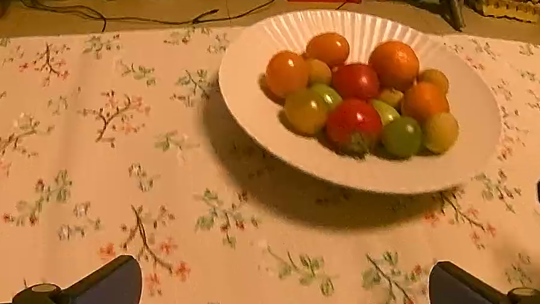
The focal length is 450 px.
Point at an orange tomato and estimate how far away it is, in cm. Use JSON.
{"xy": [394, 60], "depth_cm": 33.1}
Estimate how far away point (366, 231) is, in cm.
27.2
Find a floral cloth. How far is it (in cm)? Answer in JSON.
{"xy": [22, 161], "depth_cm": 27.4}
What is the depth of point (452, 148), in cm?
29.8
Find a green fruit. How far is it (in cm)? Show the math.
Position in the image: (401, 136)
Edges: (394, 120), (411, 156)
Span in pixels = √((411 - 394)² + (156 - 120)²) = 40 px
Physical span ≈ 2.6 cm
Depth = focal length · physical span / span in pixels = 450 · 2.6 / 40 = 29.2 cm
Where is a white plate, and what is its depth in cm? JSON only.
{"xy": [280, 33], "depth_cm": 36.3}
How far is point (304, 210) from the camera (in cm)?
28.0
